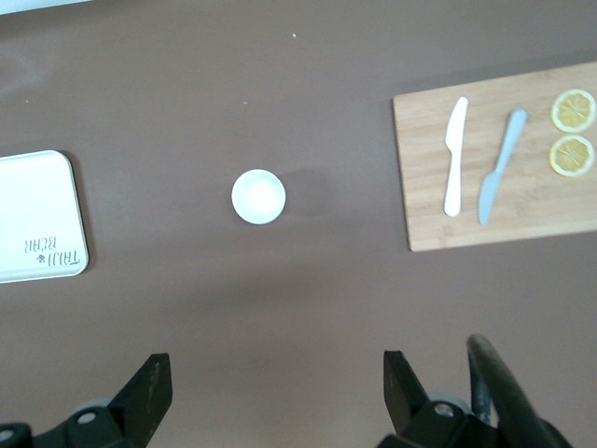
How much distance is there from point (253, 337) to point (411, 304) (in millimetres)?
271

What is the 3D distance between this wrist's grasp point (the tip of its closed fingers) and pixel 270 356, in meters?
0.486

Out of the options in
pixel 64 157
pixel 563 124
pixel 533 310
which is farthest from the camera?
pixel 64 157

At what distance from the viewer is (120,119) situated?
0.601 metres

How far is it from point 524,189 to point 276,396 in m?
0.522

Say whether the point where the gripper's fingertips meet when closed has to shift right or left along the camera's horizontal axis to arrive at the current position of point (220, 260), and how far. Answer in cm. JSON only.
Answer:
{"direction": "left", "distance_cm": 12.4}

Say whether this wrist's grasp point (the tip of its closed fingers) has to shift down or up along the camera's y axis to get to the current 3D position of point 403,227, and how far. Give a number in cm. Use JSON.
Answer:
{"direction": "up", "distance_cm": 5.7}

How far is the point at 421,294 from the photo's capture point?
579mm

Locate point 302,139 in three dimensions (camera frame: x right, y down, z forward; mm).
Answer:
(3, -136, 572)

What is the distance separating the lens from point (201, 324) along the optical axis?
0.627 metres

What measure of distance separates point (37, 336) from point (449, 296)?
29.10 inches

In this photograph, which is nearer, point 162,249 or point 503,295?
point 503,295

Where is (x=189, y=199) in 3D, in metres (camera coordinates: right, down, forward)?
(-0.186, -0.044, 0.604)

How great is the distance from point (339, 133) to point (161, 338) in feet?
1.534

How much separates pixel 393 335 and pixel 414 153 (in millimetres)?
294

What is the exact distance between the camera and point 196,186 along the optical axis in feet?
1.970

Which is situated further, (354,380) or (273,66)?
(354,380)

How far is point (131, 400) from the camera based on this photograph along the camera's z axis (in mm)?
114

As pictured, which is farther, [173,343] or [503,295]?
[173,343]

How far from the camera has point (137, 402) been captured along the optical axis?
11.8 cm

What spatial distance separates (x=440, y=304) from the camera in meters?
0.577

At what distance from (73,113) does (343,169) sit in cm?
46.8

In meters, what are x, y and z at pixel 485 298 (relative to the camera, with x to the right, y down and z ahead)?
(0.293, 0.115, 0.568)

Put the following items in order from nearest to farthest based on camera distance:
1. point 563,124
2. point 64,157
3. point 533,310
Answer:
point 563,124
point 533,310
point 64,157

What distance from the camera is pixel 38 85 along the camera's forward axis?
61.0cm

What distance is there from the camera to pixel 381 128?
557 millimetres

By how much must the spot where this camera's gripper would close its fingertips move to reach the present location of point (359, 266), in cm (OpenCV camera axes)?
(10.6, 0.7, 42.1)
